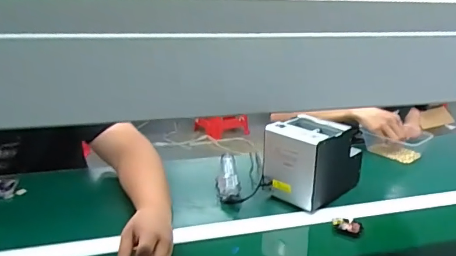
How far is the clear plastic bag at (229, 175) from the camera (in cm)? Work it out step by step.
Endpoints: (222, 154), (231, 202)
True size: about 10.6 cm
Apparent size = sqrt((231 - 222)^2 + (202 - 154)^2) = 49 px
Focal length: about 420 px
Distance = focal length * true size / apparent size = 420 * 10.6 / 49 = 90.9 cm
